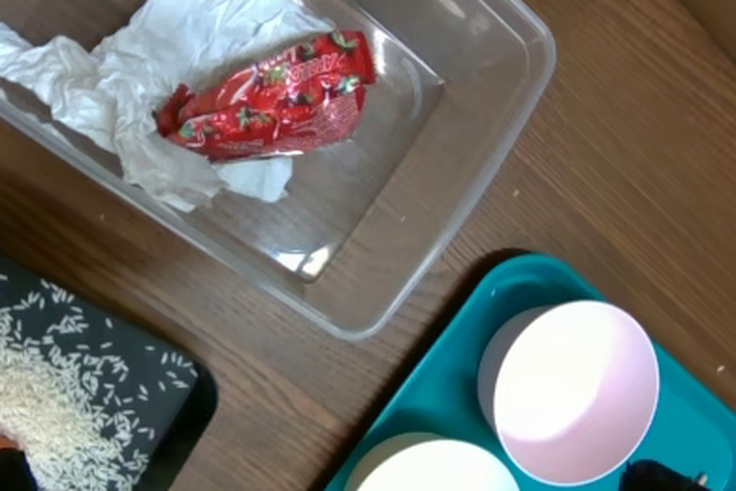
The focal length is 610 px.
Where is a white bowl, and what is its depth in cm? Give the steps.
Location: (571, 371)
Opposite edges: (568, 303), (568, 484)
Apparent span = 484 - 303 = 181 px
Actual span: about 11.9 cm
Distance from the camera = focal length * actual span / apparent span = 610 * 11.9 / 181 = 40.1 cm
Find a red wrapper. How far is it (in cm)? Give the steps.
Location: (281, 108)
Opposite edges: (175, 143), (374, 72)
Apparent span = sqrt((374 - 175)^2 + (143 - 72)^2) = 211 px
Actual span: about 11.3 cm
Distance from the camera = focal length * actual span / apparent span = 610 * 11.3 / 211 = 32.7 cm
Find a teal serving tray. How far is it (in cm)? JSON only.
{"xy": [699, 441], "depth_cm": 47.2}
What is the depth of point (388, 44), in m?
0.379
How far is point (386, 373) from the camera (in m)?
0.406
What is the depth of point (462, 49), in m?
0.349
